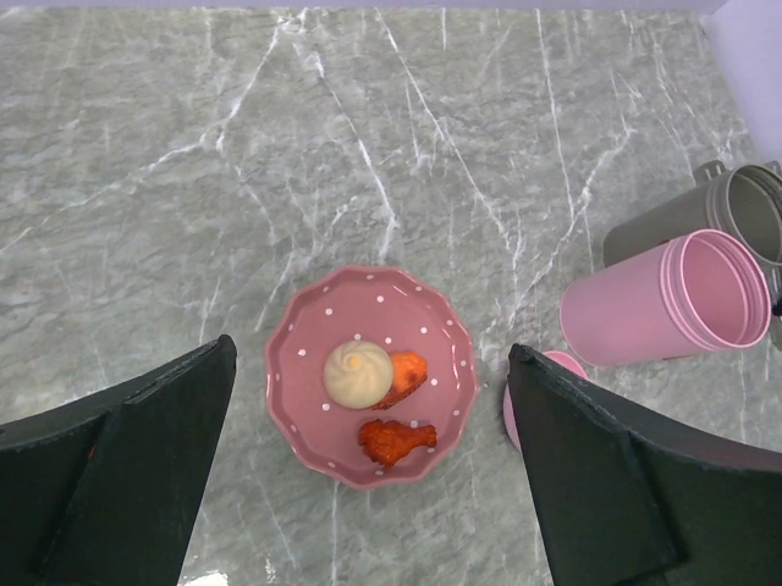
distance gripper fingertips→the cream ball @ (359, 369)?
24.0 cm.
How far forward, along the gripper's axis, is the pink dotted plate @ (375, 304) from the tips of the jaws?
20.1 cm.
